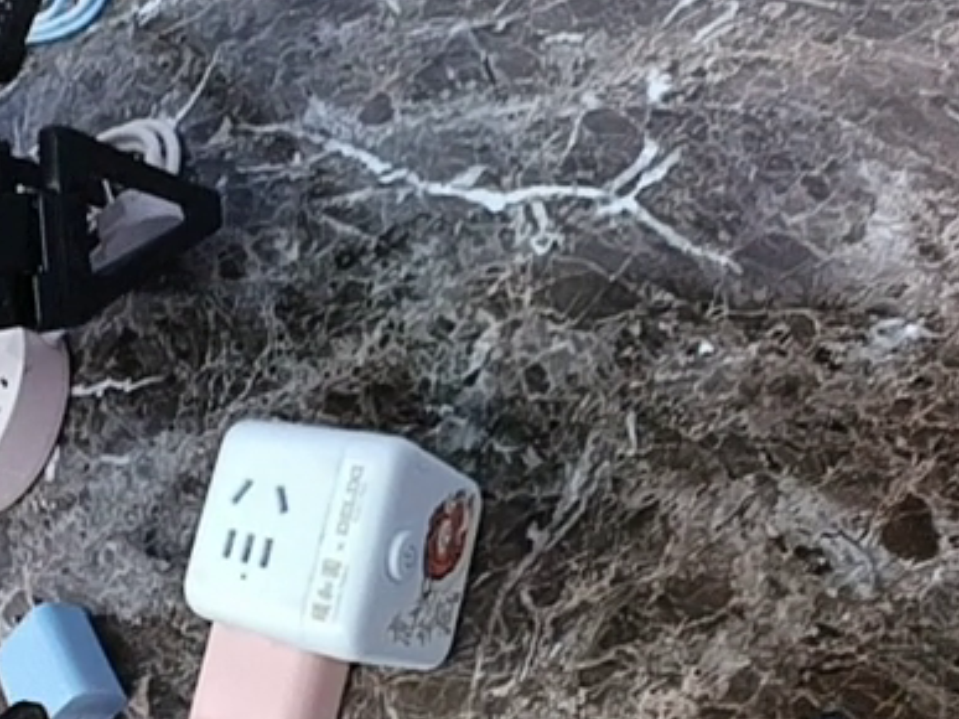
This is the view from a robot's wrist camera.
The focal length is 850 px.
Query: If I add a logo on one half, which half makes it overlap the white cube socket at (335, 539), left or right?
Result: Left.
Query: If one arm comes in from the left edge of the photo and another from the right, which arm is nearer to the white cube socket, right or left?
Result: Left.
